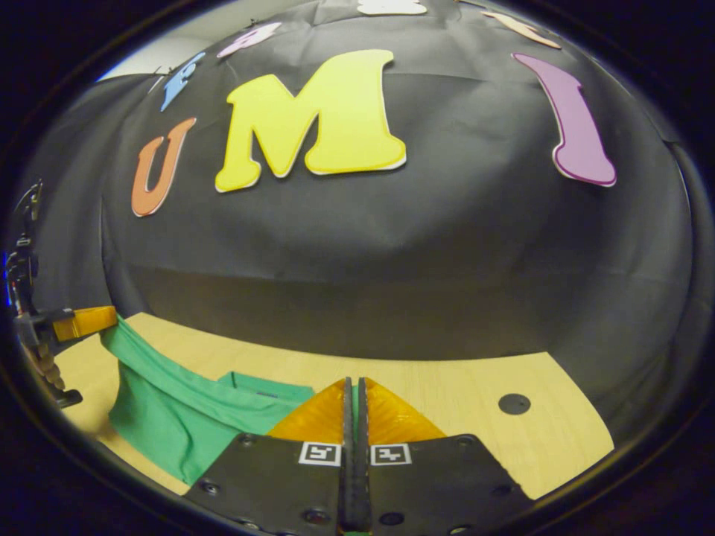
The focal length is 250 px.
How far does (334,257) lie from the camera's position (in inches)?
13.26

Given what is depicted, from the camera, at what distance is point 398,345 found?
0.386m

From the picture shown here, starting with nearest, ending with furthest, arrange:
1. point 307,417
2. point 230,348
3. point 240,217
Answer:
point 307,417 < point 240,217 < point 230,348

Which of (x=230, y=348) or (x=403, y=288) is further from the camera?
(x=230, y=348)

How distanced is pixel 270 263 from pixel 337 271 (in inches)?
4.41

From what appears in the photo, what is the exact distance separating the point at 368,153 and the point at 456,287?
0.818ft

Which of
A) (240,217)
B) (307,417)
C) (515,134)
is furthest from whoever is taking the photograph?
(240,217)

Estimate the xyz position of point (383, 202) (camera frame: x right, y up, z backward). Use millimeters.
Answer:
(34, 99, -308)

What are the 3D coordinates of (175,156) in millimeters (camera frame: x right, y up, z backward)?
(-459, 325, -403)

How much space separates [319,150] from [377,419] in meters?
0.371

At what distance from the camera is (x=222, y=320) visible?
44.2 cm

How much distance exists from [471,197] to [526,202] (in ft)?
0.273

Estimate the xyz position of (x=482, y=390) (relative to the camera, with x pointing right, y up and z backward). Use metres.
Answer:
(0.200, -0.219, -0.294)

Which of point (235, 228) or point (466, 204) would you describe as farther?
point (235, 228)

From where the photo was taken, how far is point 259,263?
369mm

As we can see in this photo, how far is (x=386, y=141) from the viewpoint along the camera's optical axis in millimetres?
293

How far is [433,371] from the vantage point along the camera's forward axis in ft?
1.193

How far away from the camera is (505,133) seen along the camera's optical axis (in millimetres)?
232

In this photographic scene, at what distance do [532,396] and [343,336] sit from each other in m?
0.351

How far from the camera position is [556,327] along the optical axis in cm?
30.8

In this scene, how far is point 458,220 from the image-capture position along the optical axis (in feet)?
0.933

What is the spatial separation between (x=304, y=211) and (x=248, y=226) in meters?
0.110

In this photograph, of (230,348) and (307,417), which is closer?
(307,417)
